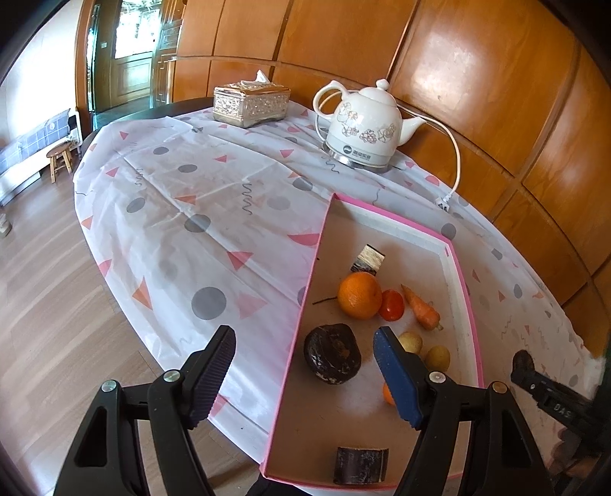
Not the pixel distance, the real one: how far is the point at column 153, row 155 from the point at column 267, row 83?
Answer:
13.1 inches
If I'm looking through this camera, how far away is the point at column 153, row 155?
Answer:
12.2 inches
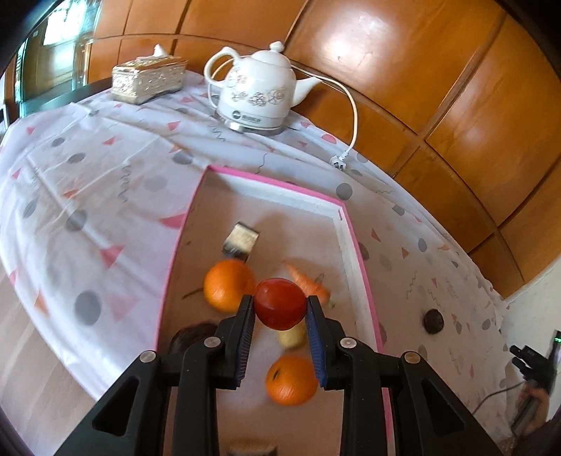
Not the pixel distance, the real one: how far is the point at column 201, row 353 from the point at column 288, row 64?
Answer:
17.4 inches
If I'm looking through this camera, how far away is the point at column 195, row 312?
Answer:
6.2 inches
